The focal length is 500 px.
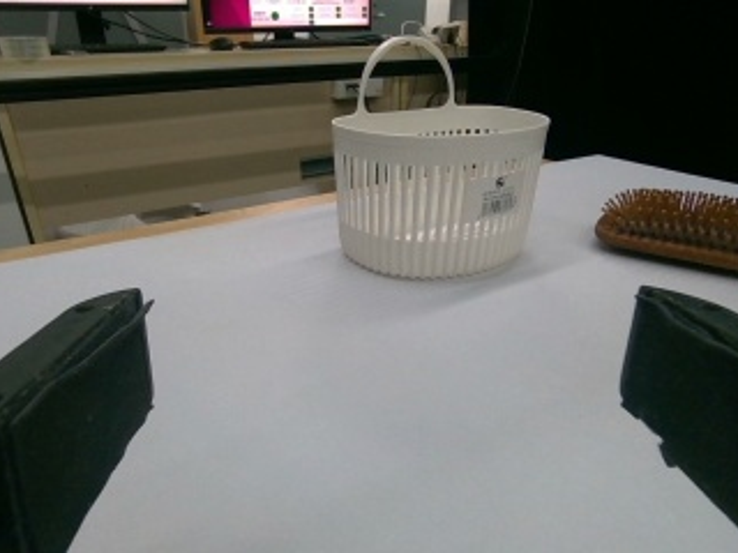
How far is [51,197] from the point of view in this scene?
1.269 meters

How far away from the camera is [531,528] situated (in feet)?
0.592

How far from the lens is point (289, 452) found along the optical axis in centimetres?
20.9

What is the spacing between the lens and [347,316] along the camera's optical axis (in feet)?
1.026

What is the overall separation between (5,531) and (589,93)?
1.761 metres

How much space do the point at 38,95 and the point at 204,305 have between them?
88.4 centimetres

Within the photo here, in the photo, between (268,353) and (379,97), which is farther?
(379,97)

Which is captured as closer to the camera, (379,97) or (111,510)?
(111,510)

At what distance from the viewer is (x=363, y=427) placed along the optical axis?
0.223 m

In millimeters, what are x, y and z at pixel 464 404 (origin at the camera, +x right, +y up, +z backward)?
(45, -61, -241)

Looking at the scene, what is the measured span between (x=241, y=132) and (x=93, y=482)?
4.965ft

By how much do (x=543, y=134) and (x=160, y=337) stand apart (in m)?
0.281

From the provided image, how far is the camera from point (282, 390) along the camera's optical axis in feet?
0.807

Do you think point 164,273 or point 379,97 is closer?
point 164,273

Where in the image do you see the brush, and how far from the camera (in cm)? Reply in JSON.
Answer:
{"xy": [702, 224], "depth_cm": 37.9}

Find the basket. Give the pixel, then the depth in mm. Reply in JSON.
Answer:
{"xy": [439, 190], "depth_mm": 323}

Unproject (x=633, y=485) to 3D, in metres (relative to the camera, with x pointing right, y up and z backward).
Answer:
(0.101, -0.081, -0.200)

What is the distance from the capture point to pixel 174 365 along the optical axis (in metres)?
0.262

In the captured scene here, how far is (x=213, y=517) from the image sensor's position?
0.179m
